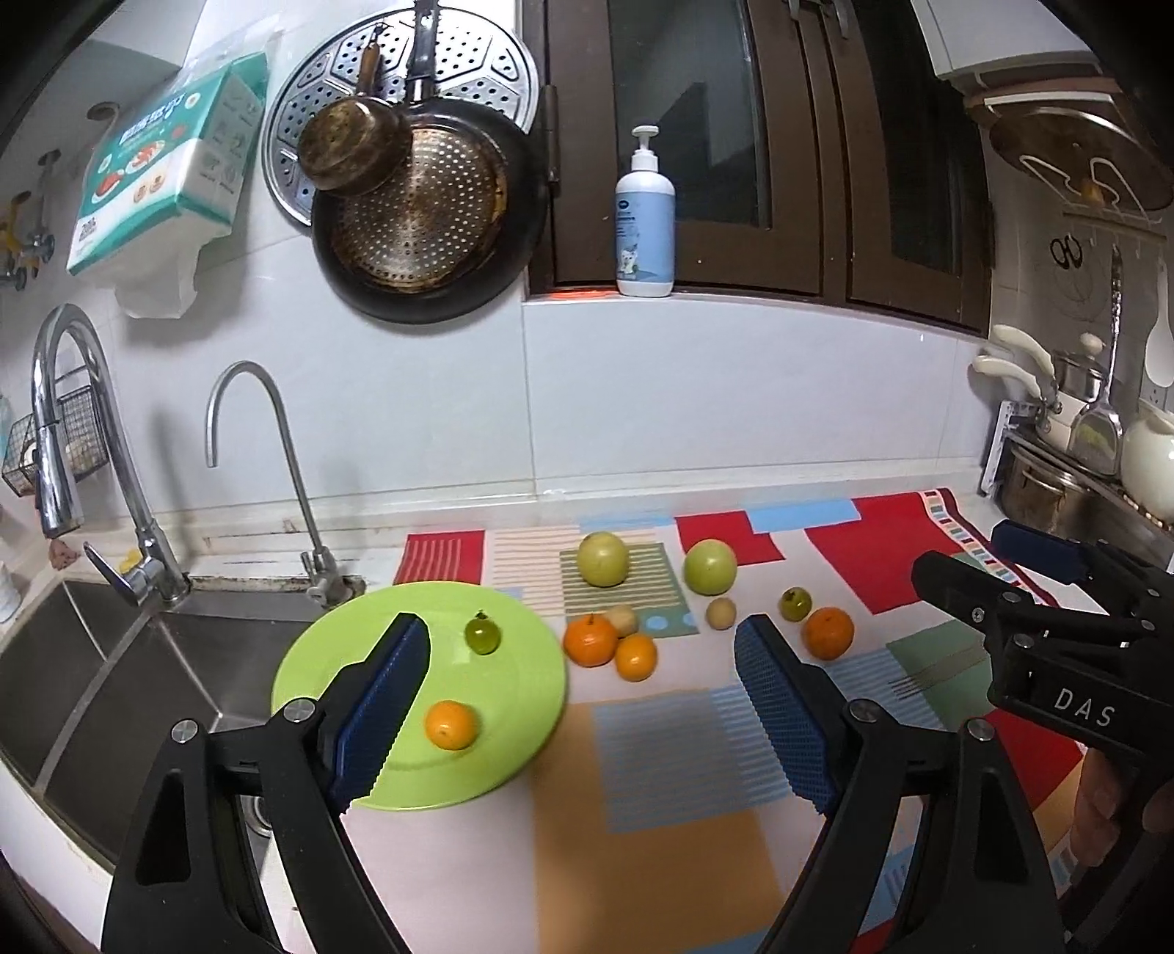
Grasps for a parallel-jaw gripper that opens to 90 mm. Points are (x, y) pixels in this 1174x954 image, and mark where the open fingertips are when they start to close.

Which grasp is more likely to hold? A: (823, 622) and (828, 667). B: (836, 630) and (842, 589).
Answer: A

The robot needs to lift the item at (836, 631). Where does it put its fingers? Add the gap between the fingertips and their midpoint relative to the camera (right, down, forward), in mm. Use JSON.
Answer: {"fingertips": [[787, 644], [861, 646]], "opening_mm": 67, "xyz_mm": [193, 116, 306]}

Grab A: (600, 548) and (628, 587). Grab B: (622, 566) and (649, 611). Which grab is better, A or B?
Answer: A

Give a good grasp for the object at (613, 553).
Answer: [[561, 569], [643, 567]]

